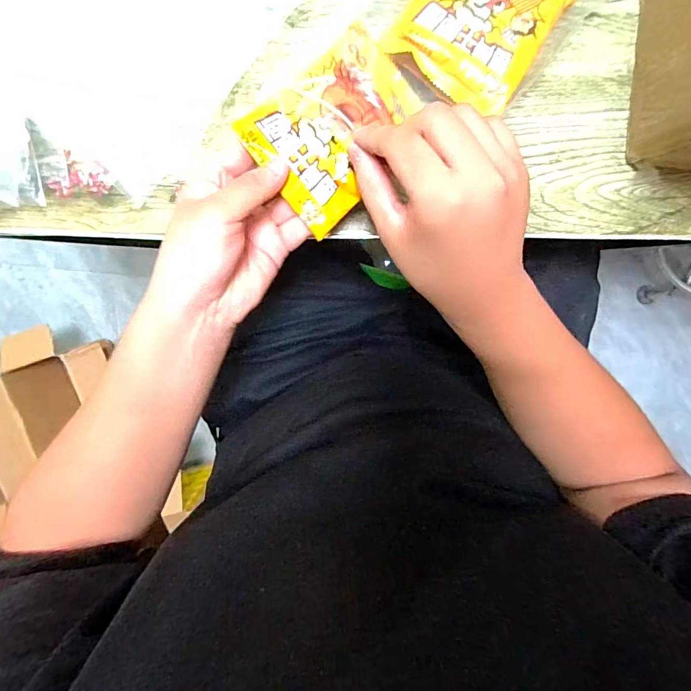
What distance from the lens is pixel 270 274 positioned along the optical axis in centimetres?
28.3

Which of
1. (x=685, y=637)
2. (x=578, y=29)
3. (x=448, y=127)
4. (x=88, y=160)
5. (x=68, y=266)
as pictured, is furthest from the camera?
(x=68, y=266)

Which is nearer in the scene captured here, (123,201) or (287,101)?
(287,101)

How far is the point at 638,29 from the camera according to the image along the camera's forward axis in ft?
0.900

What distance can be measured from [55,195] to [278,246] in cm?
19.6

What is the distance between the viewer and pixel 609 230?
305 mm

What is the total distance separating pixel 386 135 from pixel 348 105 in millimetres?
66

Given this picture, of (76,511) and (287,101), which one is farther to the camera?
(76,511)

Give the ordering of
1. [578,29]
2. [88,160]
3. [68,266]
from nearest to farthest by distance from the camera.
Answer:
1. [578,29]
2. [88,160]
3. [68,266]

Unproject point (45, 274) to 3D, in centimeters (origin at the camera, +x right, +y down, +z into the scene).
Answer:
(-78.6, -19.3, 105.7)

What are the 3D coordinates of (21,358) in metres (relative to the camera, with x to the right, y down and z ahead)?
(-0.737, 0.023, 0.939)

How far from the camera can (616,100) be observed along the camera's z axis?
0.939ft

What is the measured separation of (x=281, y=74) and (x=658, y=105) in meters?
0.252

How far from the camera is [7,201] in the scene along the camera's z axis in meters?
0.294

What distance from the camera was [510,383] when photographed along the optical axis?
11.29 inches

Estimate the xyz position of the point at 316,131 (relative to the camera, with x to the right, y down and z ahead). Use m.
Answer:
(-0.018, -0.140, 0.251)

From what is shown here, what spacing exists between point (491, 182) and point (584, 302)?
1.156 ft

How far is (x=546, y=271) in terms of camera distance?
0.466m

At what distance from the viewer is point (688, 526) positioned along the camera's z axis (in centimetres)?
26.3

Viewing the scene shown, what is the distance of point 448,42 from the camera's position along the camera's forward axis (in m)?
0.252

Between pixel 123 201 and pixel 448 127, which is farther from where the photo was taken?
pixel 123 201

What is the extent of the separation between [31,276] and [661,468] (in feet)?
4.381

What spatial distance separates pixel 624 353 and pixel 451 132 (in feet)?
3.667
